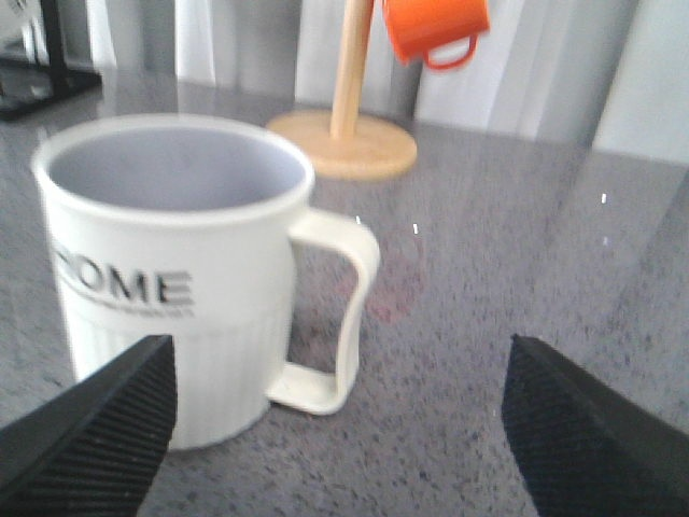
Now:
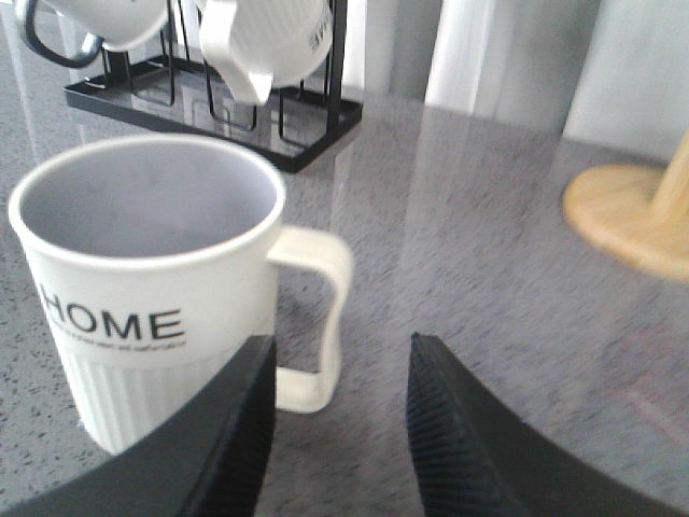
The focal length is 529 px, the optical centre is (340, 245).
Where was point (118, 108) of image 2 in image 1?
out of view
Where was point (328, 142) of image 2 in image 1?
[54, 100]
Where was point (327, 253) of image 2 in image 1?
moved
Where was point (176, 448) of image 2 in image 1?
on the gripper
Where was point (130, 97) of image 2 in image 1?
out of view
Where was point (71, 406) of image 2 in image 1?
out of view
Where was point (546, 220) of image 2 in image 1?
hidden
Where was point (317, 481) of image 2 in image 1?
out of view
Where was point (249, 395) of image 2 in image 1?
on the gripper
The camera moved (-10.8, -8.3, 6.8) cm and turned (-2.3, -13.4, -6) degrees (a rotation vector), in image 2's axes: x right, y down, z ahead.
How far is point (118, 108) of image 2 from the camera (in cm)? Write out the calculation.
Same point in image 1: out of view, so can't triangulate
Estimated depth ≈ 43.3 cm
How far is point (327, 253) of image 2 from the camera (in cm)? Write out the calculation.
Same point in image 1: it moved, so can't triangulate
Estimated depth ≈ 17.6 cm
